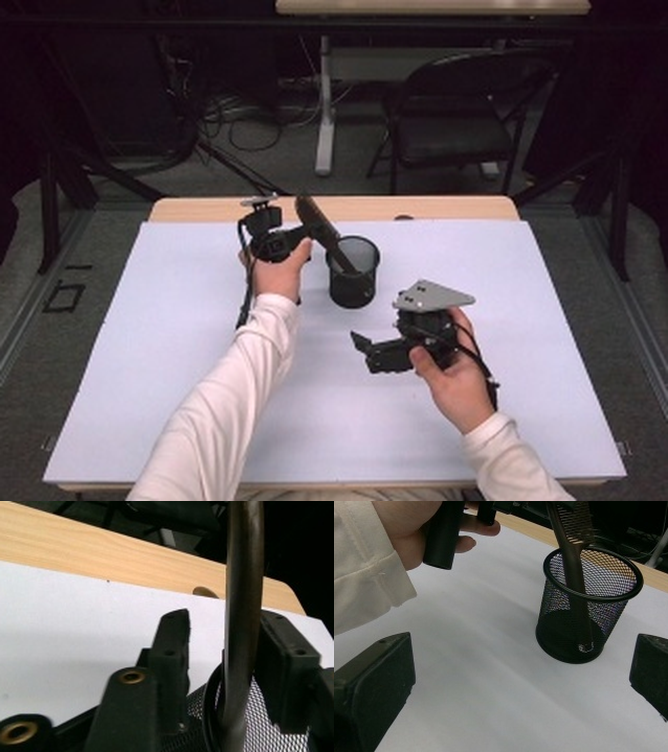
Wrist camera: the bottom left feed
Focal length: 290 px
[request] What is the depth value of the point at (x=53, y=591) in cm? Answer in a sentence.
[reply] In camera coordinates, the point at (x=53, y=591) has a depth of 24.4 cm.
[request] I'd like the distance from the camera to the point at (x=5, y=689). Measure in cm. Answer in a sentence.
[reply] The distance from the camera to the point at (x=5, y=689) is 18.8 cm.
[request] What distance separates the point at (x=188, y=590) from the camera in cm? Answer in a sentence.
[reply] In this image, the depth of the point at (x=188, y=590) is roughly 36.9 cm.
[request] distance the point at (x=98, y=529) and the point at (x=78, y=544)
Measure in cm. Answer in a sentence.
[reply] The distance from the point at (x=98, y=529) to the point at (x=78, y=544) is 4.2 cm.
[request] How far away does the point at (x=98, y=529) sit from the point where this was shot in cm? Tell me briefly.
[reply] The point at (x=98, y=529) sits 34.7 cm from the camera.
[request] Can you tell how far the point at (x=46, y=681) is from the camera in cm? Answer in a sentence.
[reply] The distance from the camera to the point at (x=46, y=681) is 20.2 cm.
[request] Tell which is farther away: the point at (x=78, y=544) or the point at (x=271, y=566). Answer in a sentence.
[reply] Of the pair the point at (x=78, y=544) and the point at (x=271, y=566), the one farther out is the point at (x=271, y=566).
